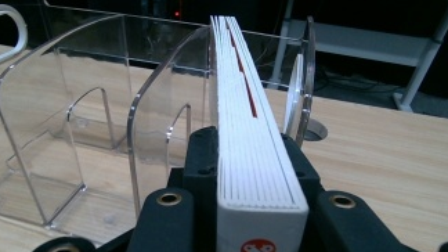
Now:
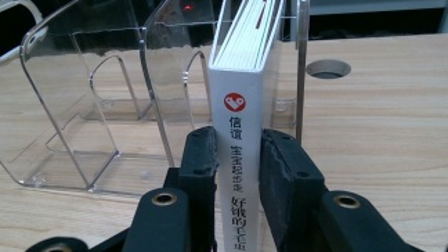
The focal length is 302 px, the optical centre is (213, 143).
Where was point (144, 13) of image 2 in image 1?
[137, 45]
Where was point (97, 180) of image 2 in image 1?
[57, 217]
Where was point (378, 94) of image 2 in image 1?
[348, 167]
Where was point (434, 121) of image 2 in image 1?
[395, 207]
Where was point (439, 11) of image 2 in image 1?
[410, 69]
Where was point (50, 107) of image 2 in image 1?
[19, 146]
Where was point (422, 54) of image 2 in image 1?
[393, 131]
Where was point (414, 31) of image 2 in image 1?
[386, 81]
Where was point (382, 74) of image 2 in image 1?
[355, 145]
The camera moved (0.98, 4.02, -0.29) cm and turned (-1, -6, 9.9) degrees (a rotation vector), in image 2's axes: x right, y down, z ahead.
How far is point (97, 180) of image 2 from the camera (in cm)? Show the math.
Same point in image 1: (57, 217)
Lens distortion: small
Without the rotation = (57, 217) rotated by (1, 6, -9.9) degrees = (109, 230)
Shift in y = 230 - 180 = 50 px
Pixels from centre = 230 - 143 = 87 px
Depth = (focal length * move down - pixels from centre * move ahead) / shift = (302 * 4.02 - 87 * (-0.29)) / 50 = (1214.04 - (-25.23)) / 50 = 1239.27 / 50 = 24.8 cm
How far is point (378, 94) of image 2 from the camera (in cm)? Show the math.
Same point in image 1: (348, 167)
Lens distortion: small
Without the rotation = (348, 167) rotated by (1, 6, -9.9) degrees = (390, 135)
Shift in y = 135 - 94 = 41 px
Pixels from centre = 135 - 143 = -8 px
Depth = (focal length * move down - pixels from centre * move ahead) / shift = (302 * 4.02 - (-8) * (-0.29)) / 41 = (1214.04 - 2.32) / 41 = 1211.72 / 41 = 29.6 cm
